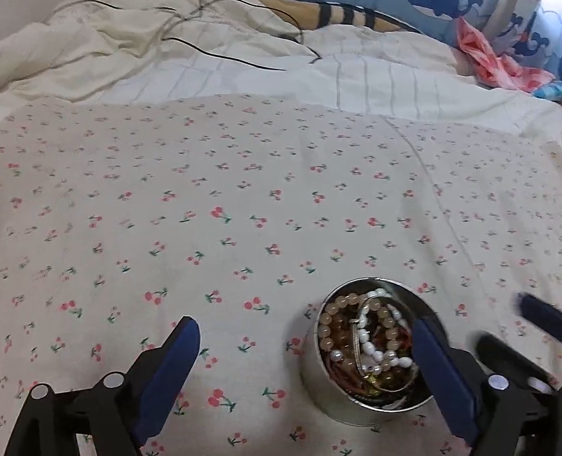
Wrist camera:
Could you work out the distance between the point at <209, 50> and the small round silver metal tin at <355, 407>?
=> 657 mm.
Give me the depth of the point at <209, 50>.
=> 537 mm.
what depth is the surface at <229, 115> at
=> 390 mm.
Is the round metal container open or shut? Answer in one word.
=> Open
What's the range from the camera to the surface at <175, 50>?
=> 527 mm.
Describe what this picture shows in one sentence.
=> A black robotic gripper is positioned around a round silver container holding strings of beads, on a pale floral-patterned sheet with rumpled fabric behind it.
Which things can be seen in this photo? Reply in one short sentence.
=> A metal container of beaded jewellery, a floral sheet, other bunched fabrics, a dark cable and black gripper fingers are in view.
